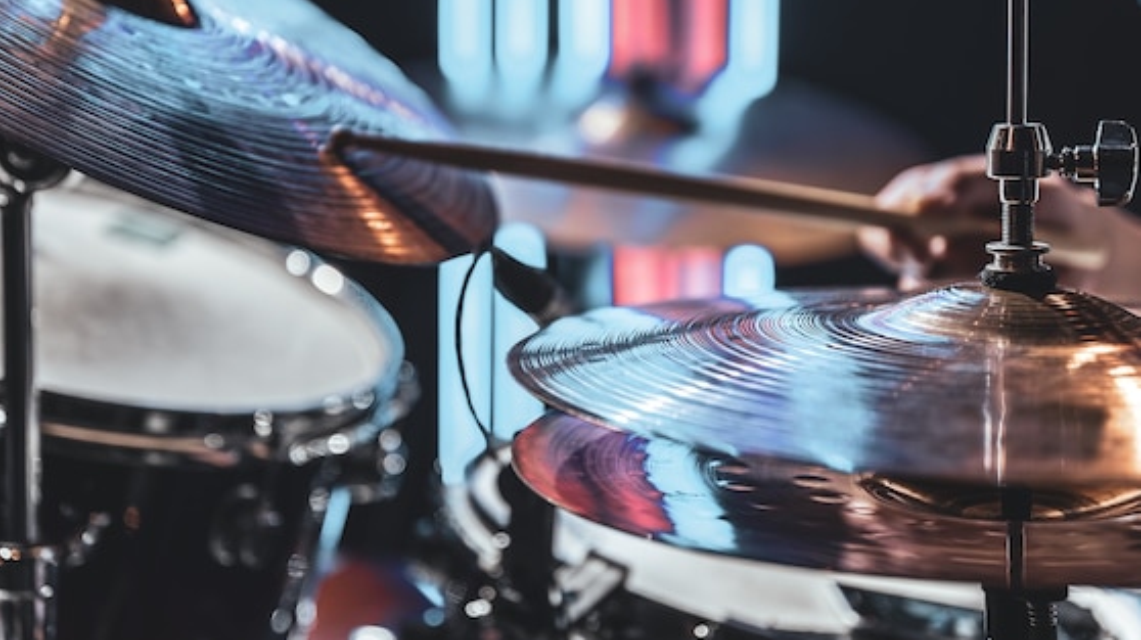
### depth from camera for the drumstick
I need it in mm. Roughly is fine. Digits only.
1177

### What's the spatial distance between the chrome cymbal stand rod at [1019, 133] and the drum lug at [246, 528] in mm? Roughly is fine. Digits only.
474

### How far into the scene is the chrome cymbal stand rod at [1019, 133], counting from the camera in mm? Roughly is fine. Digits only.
965

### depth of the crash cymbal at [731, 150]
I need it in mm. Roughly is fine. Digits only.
1784

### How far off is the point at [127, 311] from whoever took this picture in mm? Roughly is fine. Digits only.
1287

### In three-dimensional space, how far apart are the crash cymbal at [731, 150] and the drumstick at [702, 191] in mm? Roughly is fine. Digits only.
613

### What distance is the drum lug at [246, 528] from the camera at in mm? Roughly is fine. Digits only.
1226

